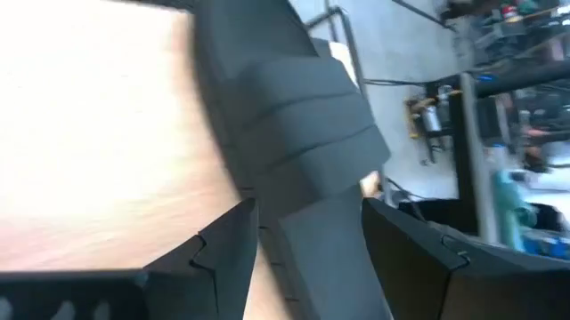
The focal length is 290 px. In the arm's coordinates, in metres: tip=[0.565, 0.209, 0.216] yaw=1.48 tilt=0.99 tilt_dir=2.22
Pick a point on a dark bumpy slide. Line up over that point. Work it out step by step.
Dark bumpy slide: pixel (301, 142)
Where the gripper would land: (220, 219)
Gap right in the picture ≈ 0.010 m
Gap up in the picture ≈ 0.033 m
Picture right, in the arm's axes = (cos(yaw), sin(yaw)) = (cos(1.48), sin(1.48)) = (0.091, 0.996)
Picture up, in the arm's axes = (-sin(yaw), cos(yaw)) = (-0.996, 0.091)
Move = gap right × picture right + gap up × picture up = 0.010 × (0.091, 0.996) + 0.033 × (-0.996, 0.091) = (-0.032, 0.013) m
Target = tip + move = (0.565, 0.209) + (-0.032, 0.013) = (0.533, 0.222) m
Distance to move = √((-0.032)² + 0.013²) = 0.035 m
Lined up to begin with (within 0.02 m)? 0.035 ≥ 0.02, so no
